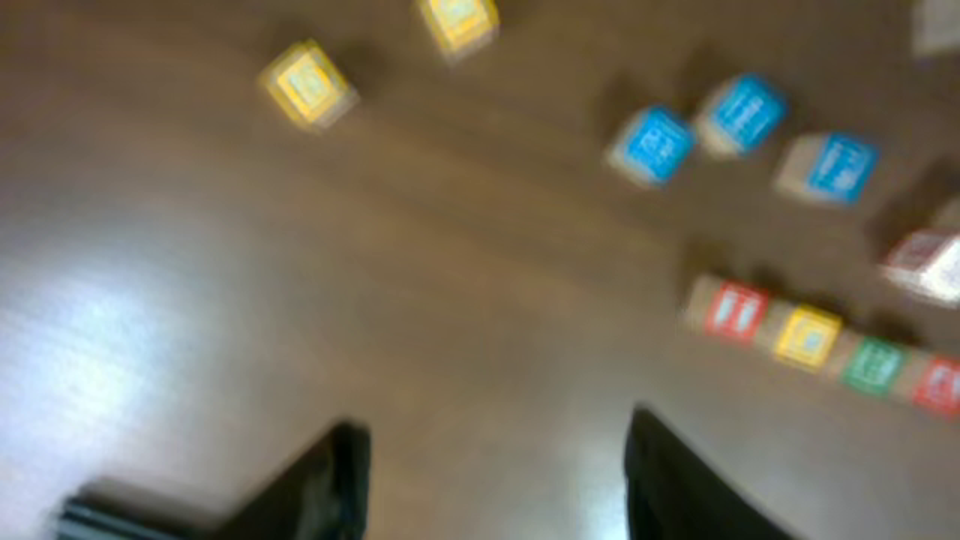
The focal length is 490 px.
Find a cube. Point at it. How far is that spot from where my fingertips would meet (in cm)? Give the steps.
Where the fingertips would meet: at (475, 443), depth ≈ 9.5 cm
Cube: at (648, 152), depth ≈ 27.5 cm
Forward = object depth - fingertip depth = 27.5 - 9.5 = 18.0 cm
Right of the fingertips ≈ 9.6 cm
Down from the fingertips ≈ -10.1 cm
Distance = √(forward² + right² + down²) = √(18.0² + 9.6² + (-10.1)²) = 22.8 cm
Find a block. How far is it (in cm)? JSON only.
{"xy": [828, 165], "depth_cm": 27.5}
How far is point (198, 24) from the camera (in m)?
0.294
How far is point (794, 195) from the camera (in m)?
0.309
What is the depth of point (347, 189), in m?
0.311
